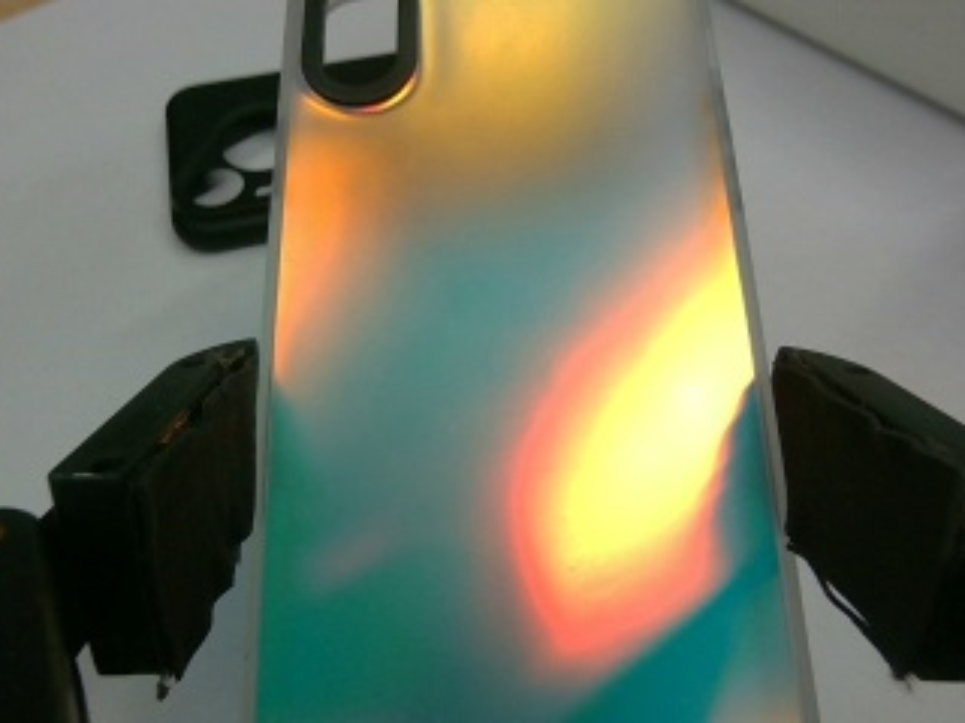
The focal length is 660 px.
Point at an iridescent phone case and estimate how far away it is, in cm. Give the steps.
Position in the image: (526, 570)
Opposite edges: (272, 361), (761, 361)
Size in the image = 761 - 272 = 489 px
True size ≈ 6.3 cm
Distance from the camera = focal length * true size / size in the image = 660 * 6.3 / 489 = 8.5 cm
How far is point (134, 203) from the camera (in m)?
0.22
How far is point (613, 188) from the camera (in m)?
0.09
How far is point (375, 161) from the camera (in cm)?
9.3
